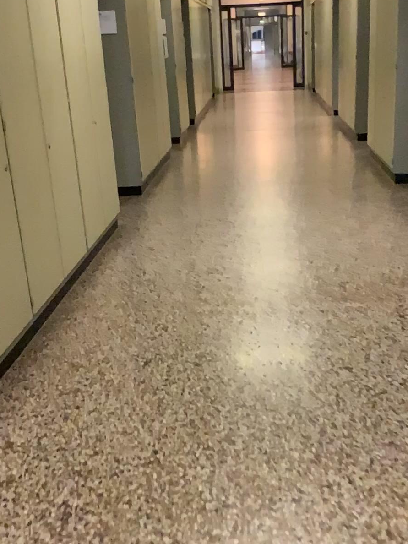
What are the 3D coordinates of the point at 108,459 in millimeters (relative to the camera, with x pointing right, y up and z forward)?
(-364, -720, 2784)

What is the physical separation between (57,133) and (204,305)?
1.36 metres

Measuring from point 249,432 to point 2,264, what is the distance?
1.43 metres

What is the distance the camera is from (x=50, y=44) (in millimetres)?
4327

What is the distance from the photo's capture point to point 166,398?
3239mm

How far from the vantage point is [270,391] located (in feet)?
10.6

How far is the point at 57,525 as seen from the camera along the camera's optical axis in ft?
7.93

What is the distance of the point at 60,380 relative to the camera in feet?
11.4

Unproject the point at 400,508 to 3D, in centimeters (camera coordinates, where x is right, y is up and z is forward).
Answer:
(65, -79, 237)

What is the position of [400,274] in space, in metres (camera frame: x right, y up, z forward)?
(1.27, -0.02, 4.65)

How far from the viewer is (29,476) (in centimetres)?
270

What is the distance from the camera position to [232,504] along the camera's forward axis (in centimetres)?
246

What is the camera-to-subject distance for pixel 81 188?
16.3 ft

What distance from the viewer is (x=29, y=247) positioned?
3.88m
